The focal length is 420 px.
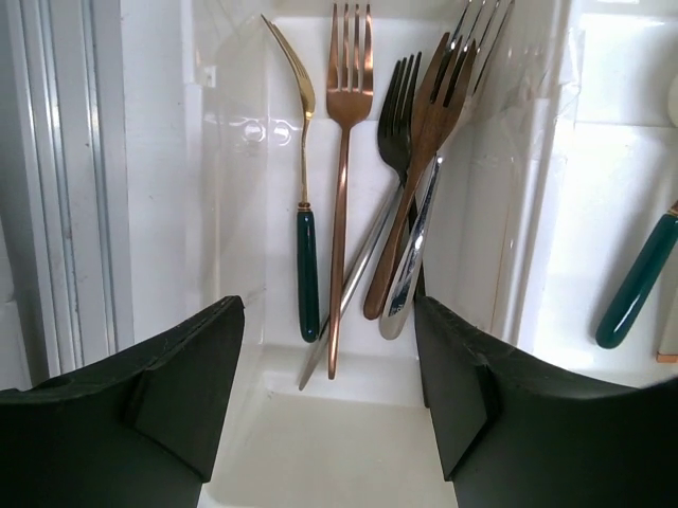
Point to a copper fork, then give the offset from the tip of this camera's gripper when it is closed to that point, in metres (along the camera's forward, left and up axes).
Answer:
(344, 159), offset (0.091, -0.007, 0.075)

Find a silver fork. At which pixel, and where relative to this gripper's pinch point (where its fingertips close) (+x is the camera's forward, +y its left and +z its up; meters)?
(422, 234), offset (0.089, -0.052, 0.031)

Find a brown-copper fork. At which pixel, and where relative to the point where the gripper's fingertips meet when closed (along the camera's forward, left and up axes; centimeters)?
[434,127], offset (6.3, -5.4, 8.4)

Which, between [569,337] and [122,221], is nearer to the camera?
[569,337]

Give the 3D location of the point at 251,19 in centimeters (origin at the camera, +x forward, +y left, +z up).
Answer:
(20.9, 4.6, 12.2)

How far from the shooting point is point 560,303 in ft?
0.819

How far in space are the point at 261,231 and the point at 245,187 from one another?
0.038 metres

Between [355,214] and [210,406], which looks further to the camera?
[355,214]

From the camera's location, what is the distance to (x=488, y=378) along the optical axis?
0.249 ft

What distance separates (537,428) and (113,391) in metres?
0.066

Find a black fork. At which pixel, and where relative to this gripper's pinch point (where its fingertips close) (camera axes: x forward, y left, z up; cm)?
[398, 107], offset (7.4, -3.6, 9.9)

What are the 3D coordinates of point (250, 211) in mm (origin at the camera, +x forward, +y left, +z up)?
(231, 51, 27)

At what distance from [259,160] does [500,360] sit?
188 mm

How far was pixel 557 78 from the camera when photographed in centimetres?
14.5

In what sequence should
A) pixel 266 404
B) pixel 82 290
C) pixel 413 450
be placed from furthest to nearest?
pixel 82 290 → pixel 266 404 → pixel 413 450

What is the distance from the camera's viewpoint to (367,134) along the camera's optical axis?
0.241 metres

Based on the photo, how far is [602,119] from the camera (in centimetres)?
22.6

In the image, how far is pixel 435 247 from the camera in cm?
25.1

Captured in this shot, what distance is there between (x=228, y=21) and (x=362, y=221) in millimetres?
125

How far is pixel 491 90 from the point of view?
20.8cm

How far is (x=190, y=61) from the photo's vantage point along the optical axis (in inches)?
6.29

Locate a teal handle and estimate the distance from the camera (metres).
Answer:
(308, 243), 0.251 metres
